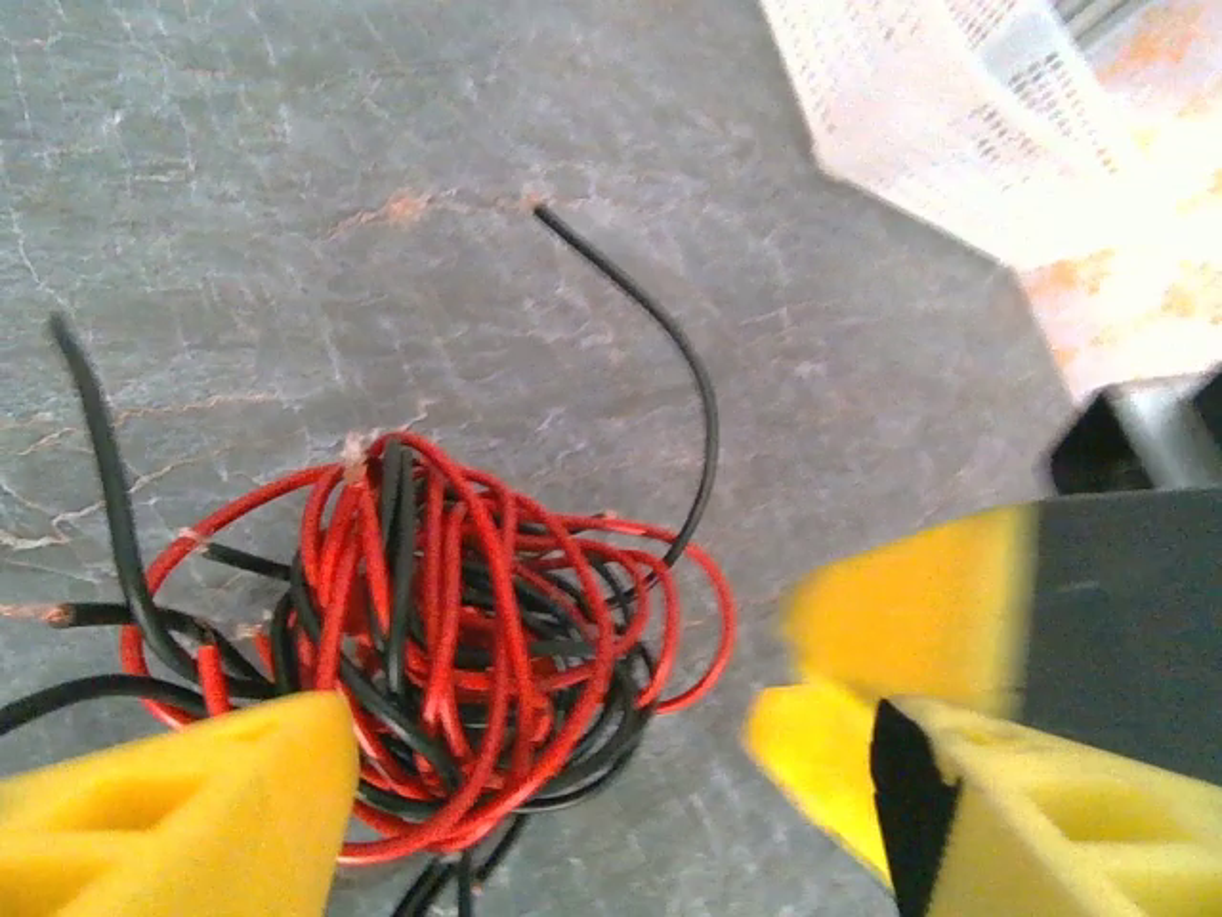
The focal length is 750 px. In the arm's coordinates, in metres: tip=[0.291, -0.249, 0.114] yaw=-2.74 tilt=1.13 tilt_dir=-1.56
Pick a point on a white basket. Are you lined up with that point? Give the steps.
White basket: pixel (961, 109)
Going straight down, the gripper lands at: (410, 787)
Error right in the image: about 0.235 m
Error up in the image: about 0.340 m
Image right, in the arm's axes = (cos(yaw), sin(yaw)) = (cos(-2.74), sin(-2.74)) = (-0.920, -0.391)
Image up, in the arm's axes = (-sin(yaw), cos(yaw)) = (0.391, -0.920)
Move = error right * image right + error up * image up = 0.235 * (-0.920, -0.391) + 0.340 * (0.391, -0.920) = (-0.083, -0.405) m
Target = tip + move = (0.291, -0.249) + (-0.083, -0.405) = (0.208, -0.654) m
Distance to move = sqrt((-0.083)^2 + (-0.405)^2) = 0.413 m
Lined up (within 0.02 m)? 0.413 >= 0.02, so no
